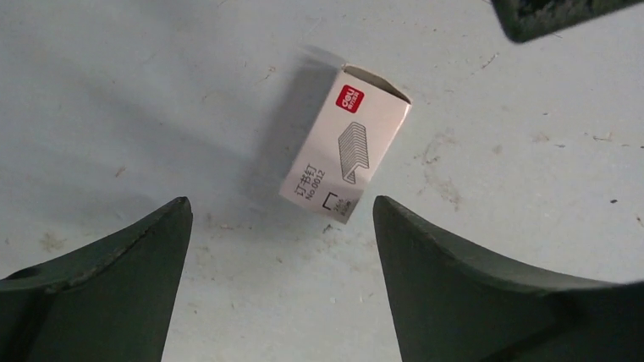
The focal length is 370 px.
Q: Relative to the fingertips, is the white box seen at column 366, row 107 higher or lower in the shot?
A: In the shot, the white box seen at column 366, row 107 appears higher than the fingertips.
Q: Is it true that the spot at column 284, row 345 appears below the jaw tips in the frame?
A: Yes.
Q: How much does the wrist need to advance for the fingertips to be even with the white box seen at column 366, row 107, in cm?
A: Measured along the approach axis, the fingertips are short of the white box by 1.9 centimeters.
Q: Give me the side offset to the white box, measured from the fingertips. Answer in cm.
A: The lateral move that lines the hand up with the white box is 3.2 centimeters right.
